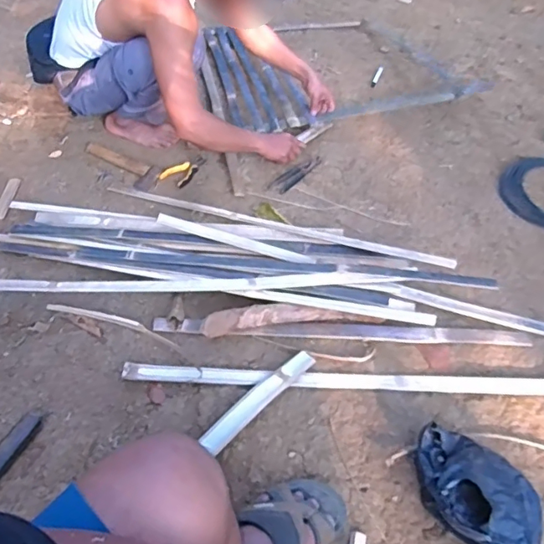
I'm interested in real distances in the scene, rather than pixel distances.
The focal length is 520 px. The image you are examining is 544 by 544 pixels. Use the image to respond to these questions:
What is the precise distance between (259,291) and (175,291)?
183 mm

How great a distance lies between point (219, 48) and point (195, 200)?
0.951 metres

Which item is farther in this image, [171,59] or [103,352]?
[171,59]

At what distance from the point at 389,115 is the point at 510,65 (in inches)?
33.68

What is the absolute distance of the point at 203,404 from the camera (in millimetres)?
984

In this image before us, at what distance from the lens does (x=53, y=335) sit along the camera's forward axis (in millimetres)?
1046

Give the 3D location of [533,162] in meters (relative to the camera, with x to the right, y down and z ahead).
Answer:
(0.769, -0.332, 1.641)

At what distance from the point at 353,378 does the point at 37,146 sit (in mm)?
1146

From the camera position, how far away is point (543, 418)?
1.069 meters

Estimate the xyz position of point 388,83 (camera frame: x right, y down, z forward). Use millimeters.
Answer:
(427, -703, 1946)

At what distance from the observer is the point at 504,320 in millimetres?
1211

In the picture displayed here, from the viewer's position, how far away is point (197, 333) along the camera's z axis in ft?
3.535

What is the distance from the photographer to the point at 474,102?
186.9cm

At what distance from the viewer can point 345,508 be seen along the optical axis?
0.879 meters

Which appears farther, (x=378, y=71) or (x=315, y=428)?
(x=378, y=71)

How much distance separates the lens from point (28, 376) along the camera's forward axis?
0.968 m

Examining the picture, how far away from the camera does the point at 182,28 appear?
1165 mm

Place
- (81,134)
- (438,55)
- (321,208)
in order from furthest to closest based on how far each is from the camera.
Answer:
1. (438,55)
2. (81,134)
3. (321,208)

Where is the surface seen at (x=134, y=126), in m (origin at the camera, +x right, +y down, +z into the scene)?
(-0.424, -0.447, 1.531)

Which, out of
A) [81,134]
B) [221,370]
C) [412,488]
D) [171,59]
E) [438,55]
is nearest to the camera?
[412,488]

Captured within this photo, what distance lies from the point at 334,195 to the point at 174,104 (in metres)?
0.509

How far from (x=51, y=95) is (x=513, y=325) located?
1.435m

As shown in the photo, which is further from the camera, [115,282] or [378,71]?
[378,71]
